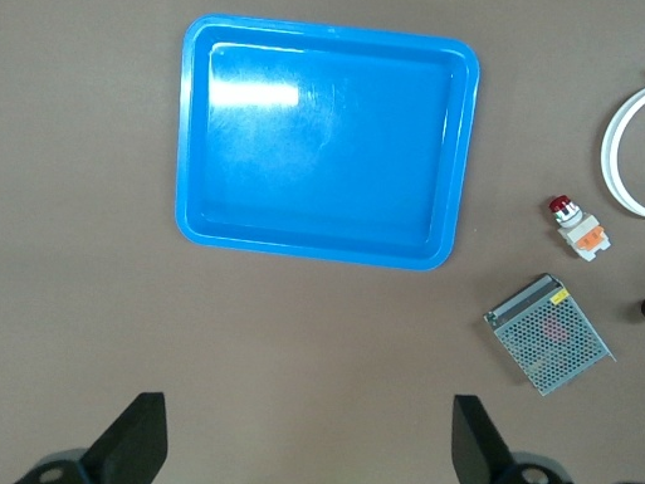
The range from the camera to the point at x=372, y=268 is 0.617 m.
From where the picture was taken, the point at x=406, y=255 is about 0.585 m away.
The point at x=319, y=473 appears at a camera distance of 0.685 m.
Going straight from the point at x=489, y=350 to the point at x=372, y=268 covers 0.189 m.
